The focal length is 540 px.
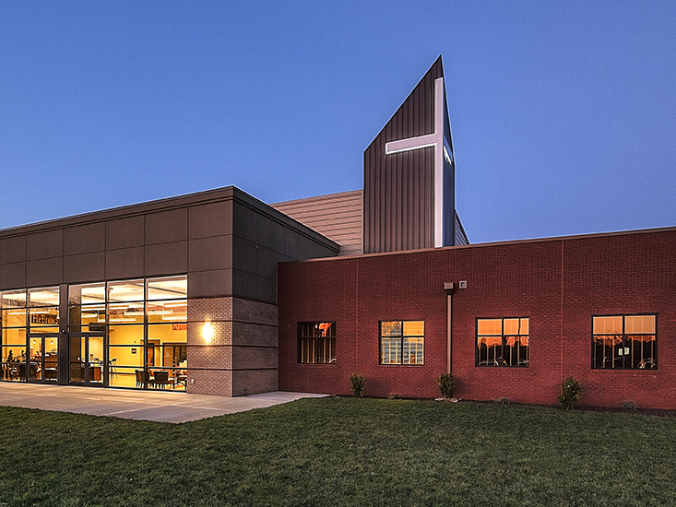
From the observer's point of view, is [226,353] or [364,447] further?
[226,353]

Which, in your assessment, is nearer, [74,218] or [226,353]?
[226,353]

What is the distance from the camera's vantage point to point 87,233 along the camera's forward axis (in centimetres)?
1976

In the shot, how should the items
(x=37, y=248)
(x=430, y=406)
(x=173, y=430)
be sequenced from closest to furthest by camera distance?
(x=173, y=430) < (x=430, y=406) < (x=37, y=248)

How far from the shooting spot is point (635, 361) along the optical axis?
15.0 m

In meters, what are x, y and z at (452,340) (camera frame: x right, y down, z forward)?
(3.47, 2.66, 16.79)

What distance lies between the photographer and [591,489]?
6.67 meters

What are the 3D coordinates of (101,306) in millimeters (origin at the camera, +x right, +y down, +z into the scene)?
(-8669, 1949, 19329)

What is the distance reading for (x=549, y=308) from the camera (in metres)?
15.8

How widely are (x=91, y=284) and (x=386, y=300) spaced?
1087cm

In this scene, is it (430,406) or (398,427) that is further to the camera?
(430,406)

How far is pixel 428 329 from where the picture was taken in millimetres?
17232

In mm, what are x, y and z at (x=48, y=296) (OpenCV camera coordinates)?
(-11422, 1694, 20629)

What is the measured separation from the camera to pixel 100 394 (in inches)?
671

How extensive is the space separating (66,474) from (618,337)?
45.7ft

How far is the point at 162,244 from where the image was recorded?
18.2m

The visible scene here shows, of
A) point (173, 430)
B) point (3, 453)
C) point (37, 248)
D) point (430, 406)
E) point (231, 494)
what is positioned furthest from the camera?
point (37, 248)

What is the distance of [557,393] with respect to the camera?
15456 mm

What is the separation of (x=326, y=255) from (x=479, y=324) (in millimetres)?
9593

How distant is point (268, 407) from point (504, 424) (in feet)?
18.5

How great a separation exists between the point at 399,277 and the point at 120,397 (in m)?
9.46

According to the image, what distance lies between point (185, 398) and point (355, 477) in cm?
1035

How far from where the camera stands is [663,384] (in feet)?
47.8
